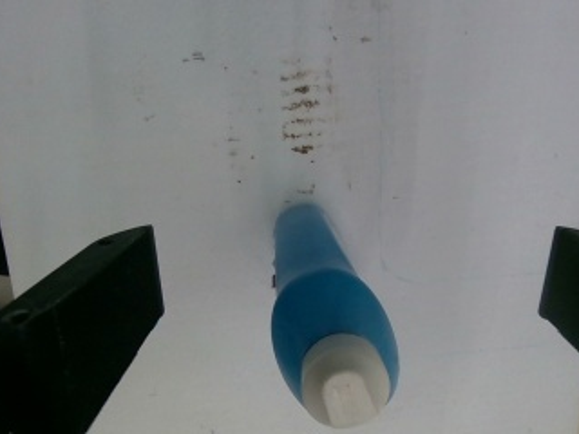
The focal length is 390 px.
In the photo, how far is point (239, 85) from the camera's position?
299 mm

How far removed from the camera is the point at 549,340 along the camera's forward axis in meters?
0.348

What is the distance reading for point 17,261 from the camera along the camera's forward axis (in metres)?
0.324

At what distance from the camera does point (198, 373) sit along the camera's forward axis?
1.143ft

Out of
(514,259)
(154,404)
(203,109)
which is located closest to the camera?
(203,109)

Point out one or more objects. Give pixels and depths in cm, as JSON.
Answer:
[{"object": "bottle", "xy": [328, 308], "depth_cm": 15.8}]

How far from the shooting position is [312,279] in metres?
0.169

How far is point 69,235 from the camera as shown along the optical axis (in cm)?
32.1

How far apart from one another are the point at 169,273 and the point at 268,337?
0.328ft

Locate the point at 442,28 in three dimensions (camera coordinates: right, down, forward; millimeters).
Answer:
(117, -144, 292)

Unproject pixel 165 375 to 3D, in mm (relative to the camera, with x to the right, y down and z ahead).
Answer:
(-107, 138, 348)

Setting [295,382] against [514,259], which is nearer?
[295,382]

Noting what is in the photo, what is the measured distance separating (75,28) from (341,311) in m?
0.280

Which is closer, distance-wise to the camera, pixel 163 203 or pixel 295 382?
pixel 295 382

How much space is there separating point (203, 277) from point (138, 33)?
7.55 inches

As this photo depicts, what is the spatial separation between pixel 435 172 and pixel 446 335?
5.82 inches

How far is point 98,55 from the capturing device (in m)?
0.294

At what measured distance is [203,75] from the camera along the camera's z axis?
29.7 cm
